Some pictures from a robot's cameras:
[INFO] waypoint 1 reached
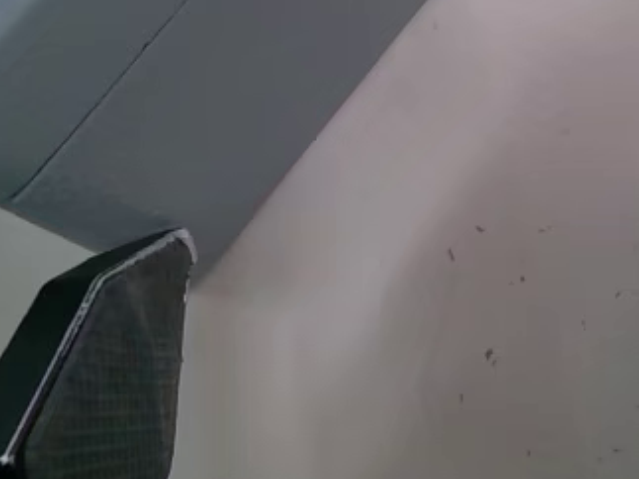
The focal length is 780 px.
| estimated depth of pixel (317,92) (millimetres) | 115 |
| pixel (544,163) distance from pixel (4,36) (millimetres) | 72 |
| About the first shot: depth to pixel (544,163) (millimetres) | 109 |
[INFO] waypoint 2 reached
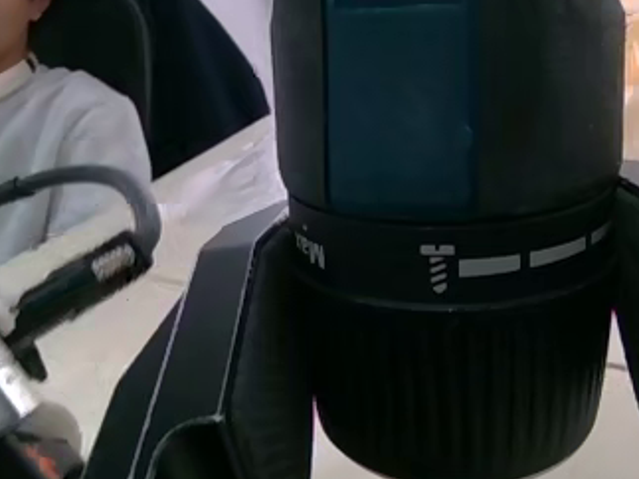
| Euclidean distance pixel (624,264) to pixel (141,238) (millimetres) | 98 |
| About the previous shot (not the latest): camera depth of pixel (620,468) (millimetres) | 94 |
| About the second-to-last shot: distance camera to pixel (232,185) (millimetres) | 112 |
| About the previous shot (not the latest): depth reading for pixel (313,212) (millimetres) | 118 |
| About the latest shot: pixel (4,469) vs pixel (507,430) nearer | pixel (507,430) |
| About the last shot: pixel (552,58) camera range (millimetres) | 68 |
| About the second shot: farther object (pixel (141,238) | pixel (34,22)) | pixel (34,22) |
